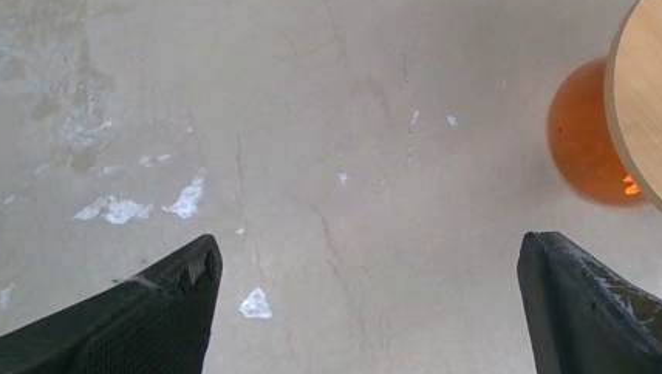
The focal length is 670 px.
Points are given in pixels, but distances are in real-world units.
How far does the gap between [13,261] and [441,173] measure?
0.789 feet

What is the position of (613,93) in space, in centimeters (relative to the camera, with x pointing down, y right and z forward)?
(-3.6, 10.8, 24.1)

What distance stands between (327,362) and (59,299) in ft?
0.49

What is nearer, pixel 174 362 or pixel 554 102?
pixel 174 362

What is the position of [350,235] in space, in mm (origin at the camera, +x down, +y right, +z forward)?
(27, 12, 382)

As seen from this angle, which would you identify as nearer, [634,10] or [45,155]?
[634,10]

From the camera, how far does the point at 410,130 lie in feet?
1.26

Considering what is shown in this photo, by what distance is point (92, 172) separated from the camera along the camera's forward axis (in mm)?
391

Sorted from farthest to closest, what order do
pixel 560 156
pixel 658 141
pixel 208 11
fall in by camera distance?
pixel 208 11 > pixel 560 156 > pixel 658 141

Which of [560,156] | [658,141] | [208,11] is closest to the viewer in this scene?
[658,141]

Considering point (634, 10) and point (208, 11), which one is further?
point (208, 11)

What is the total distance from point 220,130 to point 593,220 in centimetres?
22.2

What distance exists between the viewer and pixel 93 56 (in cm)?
39.6

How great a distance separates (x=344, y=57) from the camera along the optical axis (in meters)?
0.39

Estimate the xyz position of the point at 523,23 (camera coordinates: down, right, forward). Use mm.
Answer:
(-98, 117, 385)

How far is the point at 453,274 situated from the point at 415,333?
0.04 metres

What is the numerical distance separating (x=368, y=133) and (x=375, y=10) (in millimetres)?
75

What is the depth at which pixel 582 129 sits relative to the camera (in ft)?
1.17

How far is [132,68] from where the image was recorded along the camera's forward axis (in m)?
0.39

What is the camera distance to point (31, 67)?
39.7 centimetres

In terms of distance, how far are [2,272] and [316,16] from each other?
223 millimetres

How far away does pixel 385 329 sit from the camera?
1.238ft

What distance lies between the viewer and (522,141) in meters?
0.38
